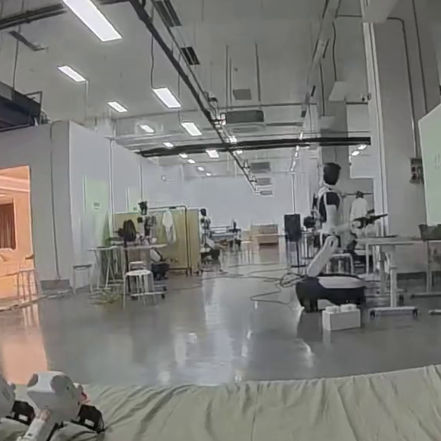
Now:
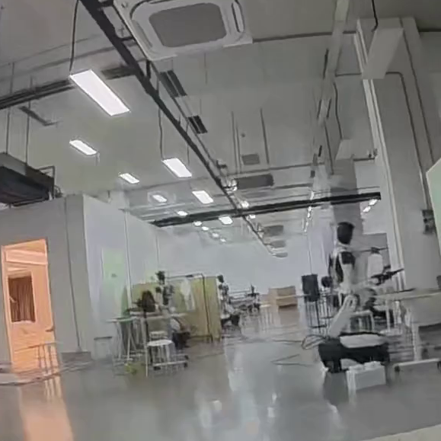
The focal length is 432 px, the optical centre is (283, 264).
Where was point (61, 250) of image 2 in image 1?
[44, 178]
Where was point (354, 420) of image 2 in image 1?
[326, 359]
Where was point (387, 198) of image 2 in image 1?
[377, 144]
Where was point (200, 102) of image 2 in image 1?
[195, 33]
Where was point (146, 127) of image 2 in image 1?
[138, 55]
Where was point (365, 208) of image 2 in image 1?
[354, 152]
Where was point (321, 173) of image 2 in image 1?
[312, 113]
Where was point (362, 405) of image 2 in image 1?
[336, 346]
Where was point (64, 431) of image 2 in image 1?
[39, 358]
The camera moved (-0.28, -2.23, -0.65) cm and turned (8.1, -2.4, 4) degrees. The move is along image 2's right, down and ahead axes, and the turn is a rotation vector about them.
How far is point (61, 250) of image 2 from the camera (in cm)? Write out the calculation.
Match in image 1: (44, 178)
Lens distortion: too large to triangulate
Estimated depth ≈ 680.4 cm
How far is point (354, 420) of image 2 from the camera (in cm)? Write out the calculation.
Match in image 1: (326, 359)
Lens distortion: too large to triangulate
Estimated depth ≈ 281.9 cm
